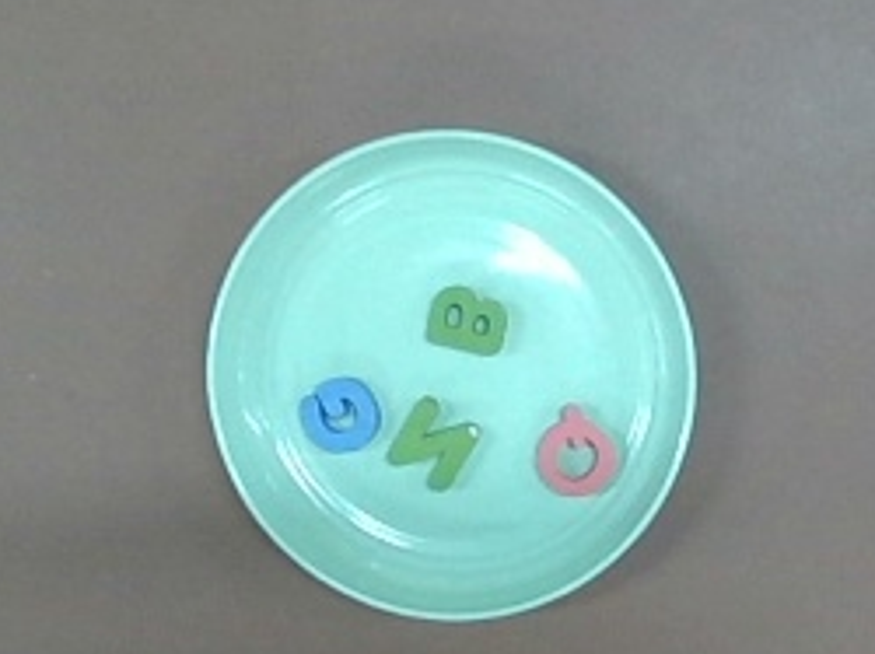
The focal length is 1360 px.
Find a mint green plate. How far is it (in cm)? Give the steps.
Pixel: (449, 351)
Edges: (277, 201), (626, 550)
Apparent size = √((626 − 277)² + (550 − 201)²) = 494 px
Actual size ≈ 19.9 cm
Distance = focal length × actual size ÷ apparent size = 1360 × 19.9 ÷ 494 = 54.8 cm
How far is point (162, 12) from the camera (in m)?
0.55
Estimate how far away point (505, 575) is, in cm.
57.2
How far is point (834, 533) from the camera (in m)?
0.58
